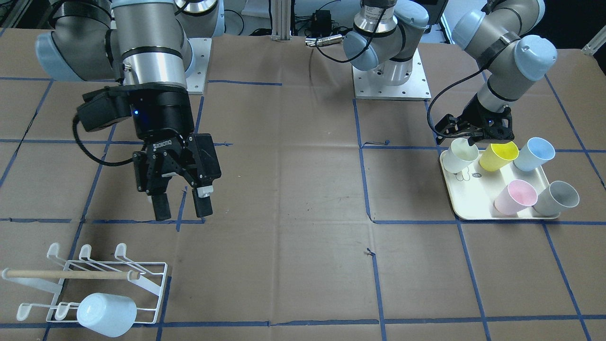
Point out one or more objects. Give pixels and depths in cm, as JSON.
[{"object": "aluminium frame post", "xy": [280, 9], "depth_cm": 109.0}, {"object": "grey plastic cup", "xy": [558, 195], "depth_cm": 88.1}]
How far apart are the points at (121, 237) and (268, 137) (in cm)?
46.8
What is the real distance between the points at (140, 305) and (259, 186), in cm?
39.3
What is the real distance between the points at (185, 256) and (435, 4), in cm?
209.3
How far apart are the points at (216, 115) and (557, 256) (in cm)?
101.4
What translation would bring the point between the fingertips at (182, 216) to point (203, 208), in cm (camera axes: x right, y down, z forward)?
4.0, -1.6, -3.8
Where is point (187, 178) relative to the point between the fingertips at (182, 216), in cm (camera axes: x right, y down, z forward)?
1.8, -5.3, -3.4
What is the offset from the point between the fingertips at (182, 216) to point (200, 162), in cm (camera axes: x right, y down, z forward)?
4.0, -7.3, -5.1
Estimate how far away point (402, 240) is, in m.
0.844
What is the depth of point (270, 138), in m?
0.988
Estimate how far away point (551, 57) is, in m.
0.597
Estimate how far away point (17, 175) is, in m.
0.881
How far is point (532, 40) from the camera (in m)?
0.613
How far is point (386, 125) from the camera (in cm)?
103.3
